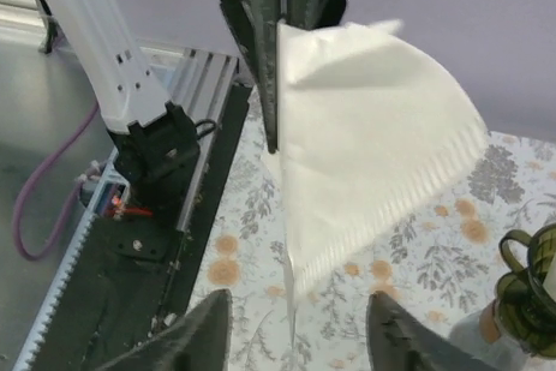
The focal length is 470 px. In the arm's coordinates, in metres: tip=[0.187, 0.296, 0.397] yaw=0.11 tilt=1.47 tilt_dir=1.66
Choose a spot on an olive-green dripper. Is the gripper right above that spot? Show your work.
Olive-green dripper: at (548, 330)
Going straight down, the gripper lands at: (297, 303)
Error right in the image ~ 0.261 m
Error up in the image ~ 0.100 m, after correcting for the viewing angle (in raw pixels, the point is below the landing spot)
Image right, in the arm's axes = (cos(yaw), sin(yaw)) = (cos(0.11), sin(0.11)) = (0.994, 0.110)
Image up, in the arm's axes = (-sin(yaw), cos(yaw)) = (-0.110, 0.994)
Move = error right * image right + error up * image up = 0.261 * (0.994, 0.110) + 0.100 * (-0.110, 0.994) = (0.248, 0.128) m
Target = tip + move = (0.187, 0.296) + (0.248, 0.128) = (0.435, 0.424) m
Length of the move = sqrt(0.248**2 + 0.128**2) = 0.279 m
Lined up (within 0.02 m)? 0.279 >= 0.02, so no
